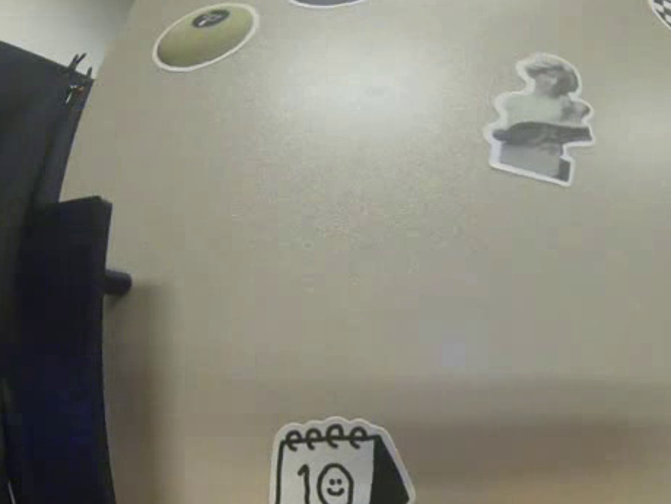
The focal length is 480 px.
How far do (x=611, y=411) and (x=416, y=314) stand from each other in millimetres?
73

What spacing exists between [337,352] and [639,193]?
12.1cm

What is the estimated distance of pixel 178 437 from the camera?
0.139 m

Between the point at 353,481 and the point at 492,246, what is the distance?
0.094m

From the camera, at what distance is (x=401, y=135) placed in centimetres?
15.5

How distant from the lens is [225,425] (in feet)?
0.452

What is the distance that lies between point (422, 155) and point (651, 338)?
102 mm

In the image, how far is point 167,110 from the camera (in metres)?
0.175

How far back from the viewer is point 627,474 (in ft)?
0.371

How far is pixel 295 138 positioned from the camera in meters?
0.161

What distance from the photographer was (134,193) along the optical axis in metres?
0.165

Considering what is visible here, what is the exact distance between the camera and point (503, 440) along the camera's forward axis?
123mm

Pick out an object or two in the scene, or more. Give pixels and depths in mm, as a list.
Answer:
- calendar sticker (337, 479): 127 mm

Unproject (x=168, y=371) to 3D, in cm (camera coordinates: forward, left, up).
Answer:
(14.6, 5.7, -4.2)

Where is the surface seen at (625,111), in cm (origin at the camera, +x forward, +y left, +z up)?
(14.7, -10.4, 6.8)

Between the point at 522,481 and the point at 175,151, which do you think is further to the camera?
the point at 175,151
